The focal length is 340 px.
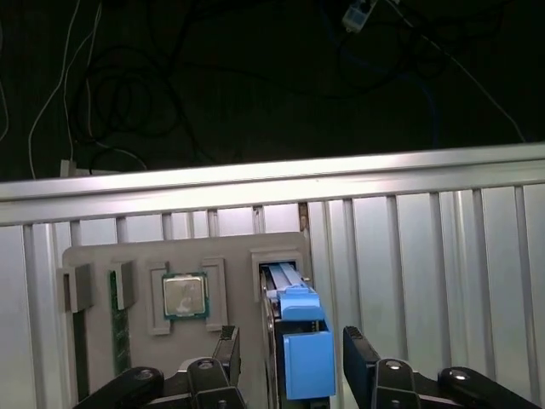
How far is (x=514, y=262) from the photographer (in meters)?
0.304

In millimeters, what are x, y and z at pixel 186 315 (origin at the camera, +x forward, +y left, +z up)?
(272, 69, -86)

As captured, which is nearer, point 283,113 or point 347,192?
point 347,192

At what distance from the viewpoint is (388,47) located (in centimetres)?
114.0

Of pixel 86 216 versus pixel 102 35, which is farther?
pixel 102 35

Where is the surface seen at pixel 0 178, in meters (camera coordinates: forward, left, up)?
(1.112, 0.909, 0.102)

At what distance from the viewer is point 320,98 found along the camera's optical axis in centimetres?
113.3

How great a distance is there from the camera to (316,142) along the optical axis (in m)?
1.132

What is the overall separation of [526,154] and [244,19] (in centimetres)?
105.6

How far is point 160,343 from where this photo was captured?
0.280 m

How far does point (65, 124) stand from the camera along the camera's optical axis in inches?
44.00

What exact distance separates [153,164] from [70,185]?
86.6 centimetres

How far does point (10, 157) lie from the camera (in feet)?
3.660

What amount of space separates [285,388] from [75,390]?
222 millimetres

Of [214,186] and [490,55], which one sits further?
[490,55]

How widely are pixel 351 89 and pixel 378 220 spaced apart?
0.951 m

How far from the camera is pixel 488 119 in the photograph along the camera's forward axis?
1.158m

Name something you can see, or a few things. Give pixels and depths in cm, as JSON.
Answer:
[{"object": "disk", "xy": [301, 340], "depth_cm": 13.6}, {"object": "grey tray", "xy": [220, 255], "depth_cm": 28.4}]
